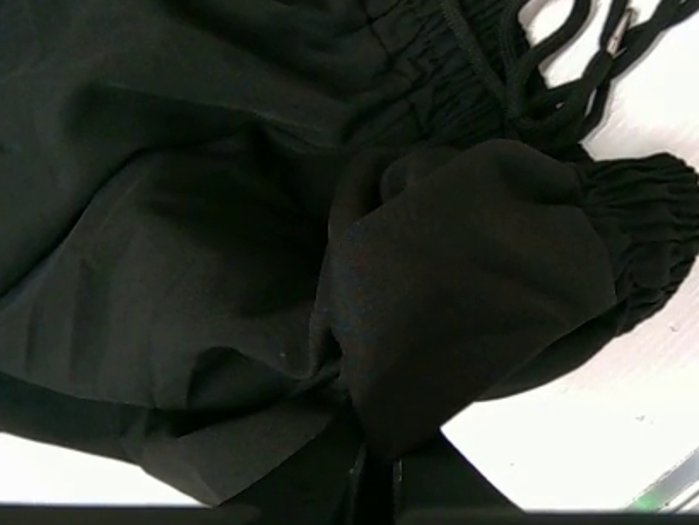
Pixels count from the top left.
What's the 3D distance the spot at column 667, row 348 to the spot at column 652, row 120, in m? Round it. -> 0.08 m.
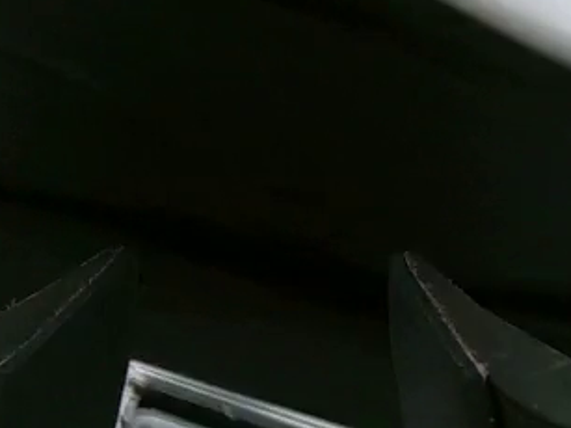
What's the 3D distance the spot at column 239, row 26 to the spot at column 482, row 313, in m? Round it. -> 0.09 m.
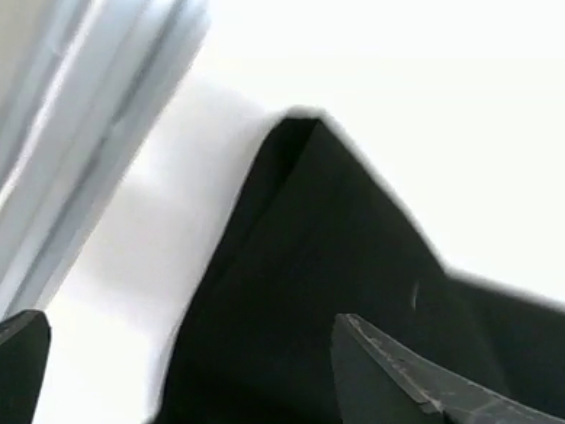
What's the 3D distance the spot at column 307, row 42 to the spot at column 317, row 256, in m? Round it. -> 0.08 m.
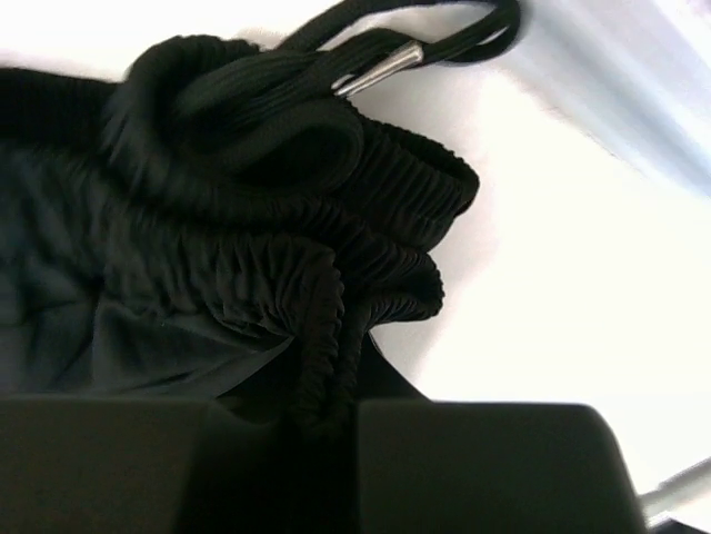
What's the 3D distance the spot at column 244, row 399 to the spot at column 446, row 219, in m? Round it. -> 0.08 m.
